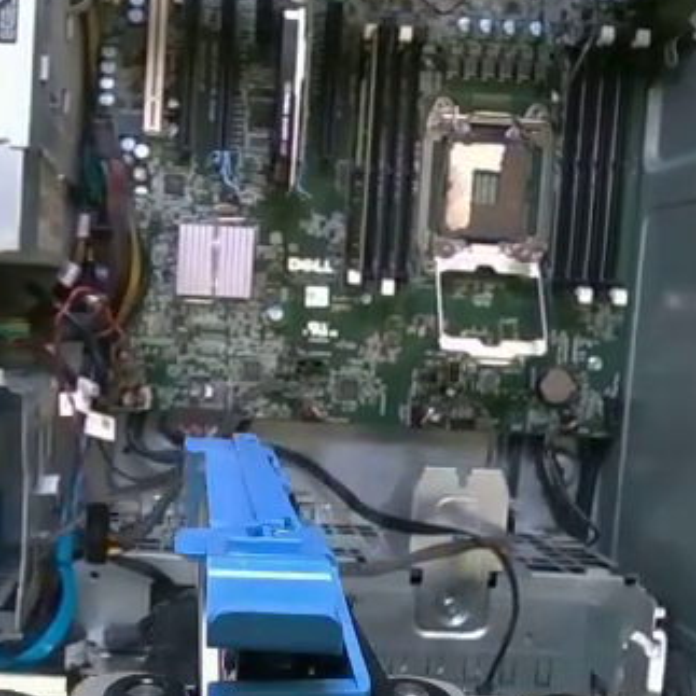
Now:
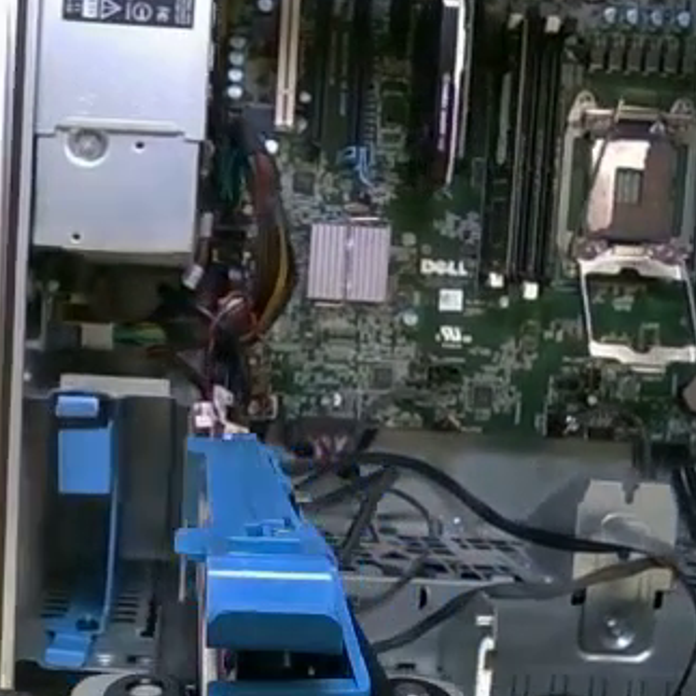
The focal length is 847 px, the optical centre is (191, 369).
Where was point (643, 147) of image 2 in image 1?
[499, 150]
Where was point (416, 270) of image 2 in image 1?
[284, 268]
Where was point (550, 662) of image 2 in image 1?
[389, 639]
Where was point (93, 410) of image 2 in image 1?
out of view
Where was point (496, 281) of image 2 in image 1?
[354, 278]
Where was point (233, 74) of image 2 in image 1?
[105, 82]
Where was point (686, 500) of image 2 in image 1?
[549, 488]
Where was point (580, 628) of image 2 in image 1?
[417, 606]
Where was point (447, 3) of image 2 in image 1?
[288, 15]
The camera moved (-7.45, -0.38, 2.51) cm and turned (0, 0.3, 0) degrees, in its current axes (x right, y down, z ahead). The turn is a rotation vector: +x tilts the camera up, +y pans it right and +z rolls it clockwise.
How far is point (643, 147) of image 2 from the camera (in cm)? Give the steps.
In image 1: (499, 150)
Lens distortion: small
Without the rotation = (499, 150) rotated by (0, -0.3, 0) degrees = (494, 150)
Shift in x = 494 - 643 = -149 px
Pixels from centre = 494 - 191 = 303 px
Depth = (focal length * move right - pixels from centre * move ahead) / shift = (847 * (-7.45) - 303 * 2.51) / (-149) = (-6310.15 - 760.53) / (-149) = -7070.68 / (-149) = 47.5 cm
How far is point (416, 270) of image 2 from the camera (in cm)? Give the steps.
In image 1: (284, 268)
Lens distortion: small
Without the rotation = (284, 268) rotated by (0, -0.3, 0) degrees = (280, 268)
Shift in x = 280 - 416 = -136 px
Pixels from centre = 280 - 191 = 89 px
Depth = (focal length * move right - pixels from centre * move ahead) / shift = (847 * (-7.45) - 89 * 2.51) / (-136) = (-6310.15 - 223.39) / (-136) = -6533.54 / (-136) = 48.0 cm
